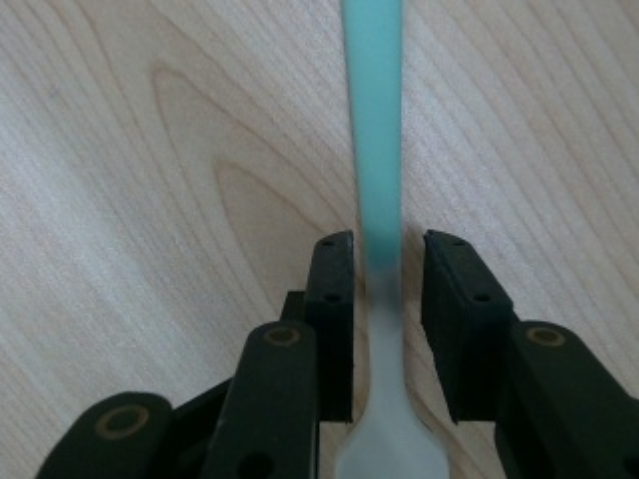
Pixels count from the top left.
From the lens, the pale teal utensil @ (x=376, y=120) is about 0.11 metres away.
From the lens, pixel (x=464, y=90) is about 0.11 metres away.
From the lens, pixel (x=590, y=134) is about 0.11 metres away.
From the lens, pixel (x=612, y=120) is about 0.11 metres away.
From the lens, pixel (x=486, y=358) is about 0.07 metres away.
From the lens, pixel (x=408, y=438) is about 0.10 metres away.
